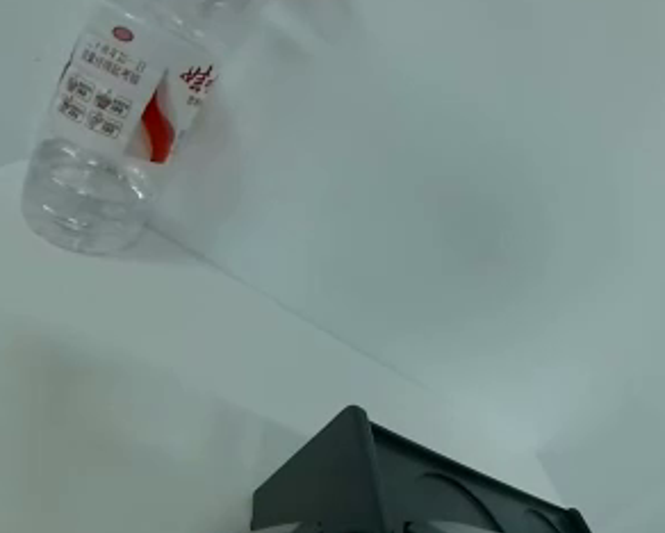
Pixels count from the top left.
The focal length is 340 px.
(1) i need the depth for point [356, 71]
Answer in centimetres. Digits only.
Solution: 26.2
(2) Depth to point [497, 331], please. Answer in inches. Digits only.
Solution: 14.4
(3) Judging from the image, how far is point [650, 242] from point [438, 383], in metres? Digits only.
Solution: 0.317
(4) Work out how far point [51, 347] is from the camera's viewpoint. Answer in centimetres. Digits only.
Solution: 14.6
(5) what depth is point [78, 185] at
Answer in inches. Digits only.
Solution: 8.3
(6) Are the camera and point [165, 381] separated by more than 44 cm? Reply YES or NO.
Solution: NO
